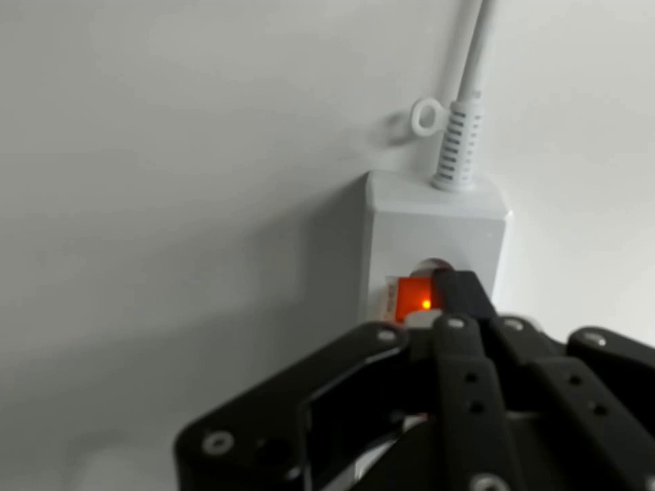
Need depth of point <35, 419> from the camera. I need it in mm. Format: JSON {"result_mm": 270}
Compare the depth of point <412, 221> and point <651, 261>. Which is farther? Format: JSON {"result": "point <651, 261>"}
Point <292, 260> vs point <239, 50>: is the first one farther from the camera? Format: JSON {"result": true}
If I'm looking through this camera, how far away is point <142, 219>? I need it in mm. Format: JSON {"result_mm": 213}
